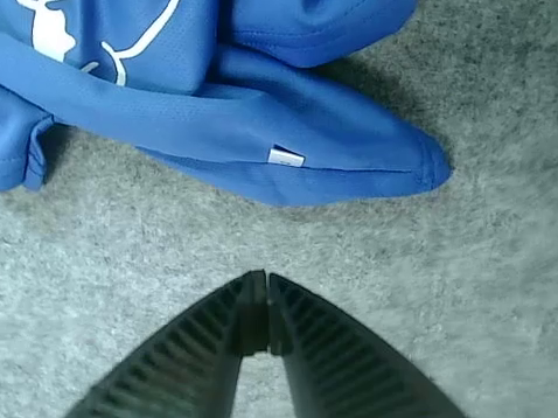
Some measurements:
Prompt: Is the distance from the camera to the spot at column 75, row 245 smaller than the distance from the camera to the blue shirt @ column 217, row 64?
a. No
b. Yes
Response: a. No

Prompt: Is the distance from the camera to the spot at column 258, row 192 smaller than the distance from the camera to the spot at column 119, row 306?
a. No
b. Yes
Response: b. Yes

Prompt: Is the distance from the camera to the spot at column 414, row 251 smaller than the distance from the camera to the spot at column 100, row 57?
a. No
b. Yes
Response: a. No

Prompt: I want to know how far the spot at column 119, row 306 is from the blue shirt @ column 217, row 64.
a. 0.070 m
b. 0.141 m
c. 0.034 m
Response: b. 0.141 m

Prompt: Work out how far the spot at column 544, row 25 is from the spot at column 75, row 245.
a. 0.338 m
b. 0.241 m
Response: b. 0.241 m

Prompt: Depth of the spot at column 525, row 232 from the viewer?
a. 0.232 m
b. 0.129 m
Response: a. 0.232 m

Prompt: Say the depth of the spot at column 544, row 25.
a. 0.115 m
b. 0.213 m
c. 0.395 m
Response: b. 0.213 m

